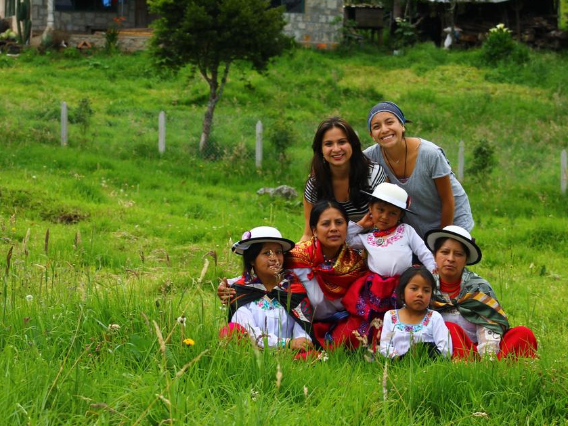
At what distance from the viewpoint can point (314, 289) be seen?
494 centimetres

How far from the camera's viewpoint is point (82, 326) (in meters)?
3.91

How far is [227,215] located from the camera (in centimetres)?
1088

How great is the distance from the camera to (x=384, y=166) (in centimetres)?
508

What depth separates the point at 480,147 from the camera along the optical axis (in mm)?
13501

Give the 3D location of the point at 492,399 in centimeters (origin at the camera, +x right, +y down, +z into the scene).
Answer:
(94, 84, 368)

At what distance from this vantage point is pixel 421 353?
14.2 ft

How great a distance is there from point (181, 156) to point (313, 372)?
10999 mm

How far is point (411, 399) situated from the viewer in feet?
11.8

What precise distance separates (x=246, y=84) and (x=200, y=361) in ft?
56.0

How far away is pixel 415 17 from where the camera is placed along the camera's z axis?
31946 millimetres

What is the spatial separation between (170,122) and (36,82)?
5.92 m

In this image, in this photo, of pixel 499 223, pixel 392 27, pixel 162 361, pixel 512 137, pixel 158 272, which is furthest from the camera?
pixel 392 27

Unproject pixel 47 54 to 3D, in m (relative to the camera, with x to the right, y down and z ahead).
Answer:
(-7.29, -4.88, 24.90)

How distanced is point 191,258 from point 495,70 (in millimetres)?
19323

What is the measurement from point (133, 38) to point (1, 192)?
1693cm

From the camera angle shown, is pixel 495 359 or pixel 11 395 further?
pixel 495 359

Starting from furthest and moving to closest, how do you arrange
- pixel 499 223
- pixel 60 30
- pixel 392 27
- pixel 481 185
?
1. pixel 392 27
2. pixel 60 30
3. pixel 481 185
4. pixel 499 223

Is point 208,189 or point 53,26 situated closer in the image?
point 208,189

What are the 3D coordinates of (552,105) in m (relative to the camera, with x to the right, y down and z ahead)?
(7.04, -2.82, 21.24)

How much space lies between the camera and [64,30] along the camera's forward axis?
26585 millimetres

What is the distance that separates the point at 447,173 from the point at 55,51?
22553mm
